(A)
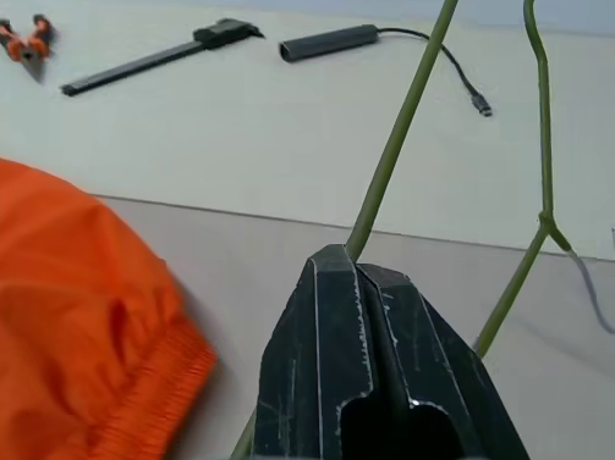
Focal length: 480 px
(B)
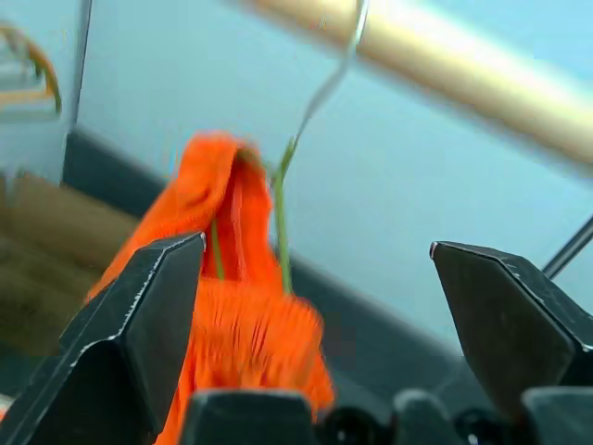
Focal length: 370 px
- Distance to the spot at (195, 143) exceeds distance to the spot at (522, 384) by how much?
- 11.1 centimetres
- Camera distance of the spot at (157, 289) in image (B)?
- 7.0 centimetres
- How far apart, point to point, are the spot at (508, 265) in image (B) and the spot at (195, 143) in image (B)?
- 14.7 centimetres
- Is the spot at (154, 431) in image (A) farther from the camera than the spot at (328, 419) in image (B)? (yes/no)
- yes
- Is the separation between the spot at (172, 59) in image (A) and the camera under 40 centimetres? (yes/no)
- no
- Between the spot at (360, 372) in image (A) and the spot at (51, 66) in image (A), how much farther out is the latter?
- 41.7 centimetres
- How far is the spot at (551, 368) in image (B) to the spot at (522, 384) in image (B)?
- 0.8 centimetres
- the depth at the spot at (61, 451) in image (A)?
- 19.0 centimetres
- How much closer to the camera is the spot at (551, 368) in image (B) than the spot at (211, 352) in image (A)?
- 16.5 centimetres
